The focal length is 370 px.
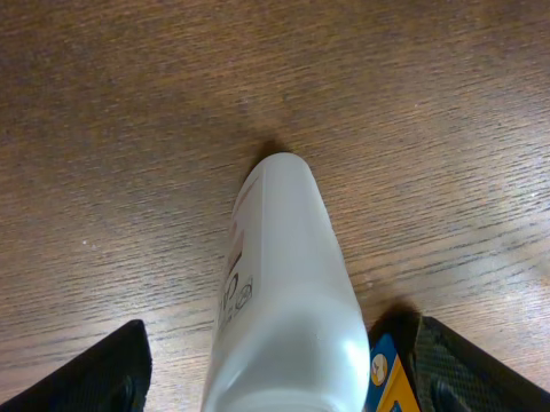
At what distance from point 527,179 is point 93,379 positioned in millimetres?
170

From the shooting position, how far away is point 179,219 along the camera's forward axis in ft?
0.525

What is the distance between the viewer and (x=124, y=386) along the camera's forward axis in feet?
0.269

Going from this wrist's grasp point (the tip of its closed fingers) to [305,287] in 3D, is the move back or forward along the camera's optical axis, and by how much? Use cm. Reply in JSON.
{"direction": "back", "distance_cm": 2.8}

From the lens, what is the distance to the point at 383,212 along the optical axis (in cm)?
16.0

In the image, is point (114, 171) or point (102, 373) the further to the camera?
point (114, 171)

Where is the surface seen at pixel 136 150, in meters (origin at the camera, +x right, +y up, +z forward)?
(-0.054, 0.022, 0.147)

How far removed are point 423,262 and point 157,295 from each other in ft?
0.413

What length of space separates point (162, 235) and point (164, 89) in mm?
62

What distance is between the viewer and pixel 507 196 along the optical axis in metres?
0.157

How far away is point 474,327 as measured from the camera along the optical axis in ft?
0.622

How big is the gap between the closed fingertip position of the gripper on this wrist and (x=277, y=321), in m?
0.034

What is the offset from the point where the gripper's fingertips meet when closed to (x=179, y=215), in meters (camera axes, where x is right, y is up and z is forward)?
(-0.042, 0.030, 0.064)

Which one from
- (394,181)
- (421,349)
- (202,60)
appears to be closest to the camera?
(421,349)

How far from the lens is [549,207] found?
0.524ft

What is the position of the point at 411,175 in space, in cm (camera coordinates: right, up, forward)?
(5.7, 1.3, 15.2)

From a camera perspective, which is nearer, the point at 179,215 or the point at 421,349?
the point at 421,349

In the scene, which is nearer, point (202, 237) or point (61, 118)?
point (61, 118)

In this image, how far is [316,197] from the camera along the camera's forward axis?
0.117 m

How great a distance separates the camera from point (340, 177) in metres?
0.153

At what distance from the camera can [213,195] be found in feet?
0.509

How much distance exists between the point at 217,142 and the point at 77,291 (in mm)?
100

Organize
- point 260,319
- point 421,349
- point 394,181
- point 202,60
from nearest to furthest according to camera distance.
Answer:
point 260,319 → point 421,349 → point 202,60 → point 394,181

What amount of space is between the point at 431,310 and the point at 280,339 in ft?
0.479

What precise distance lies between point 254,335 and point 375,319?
13.7 centimetres

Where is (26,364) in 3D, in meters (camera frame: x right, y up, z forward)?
(-0.129, -0.083, 0.196)

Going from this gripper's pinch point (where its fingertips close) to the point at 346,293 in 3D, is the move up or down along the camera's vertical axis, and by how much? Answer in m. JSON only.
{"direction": "up", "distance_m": 0.017}
